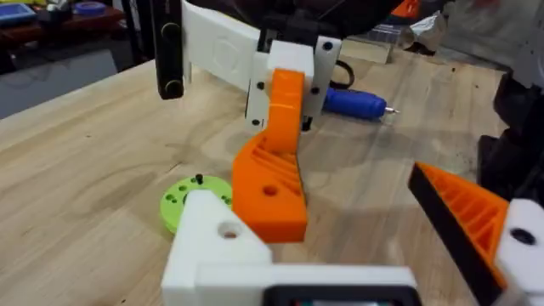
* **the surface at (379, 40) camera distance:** 78 cm.
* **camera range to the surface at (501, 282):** 10 cm.
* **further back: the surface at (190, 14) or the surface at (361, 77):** The surface at (361, 77).
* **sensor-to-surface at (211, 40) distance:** 30 cm.
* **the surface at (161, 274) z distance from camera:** 31 cm.
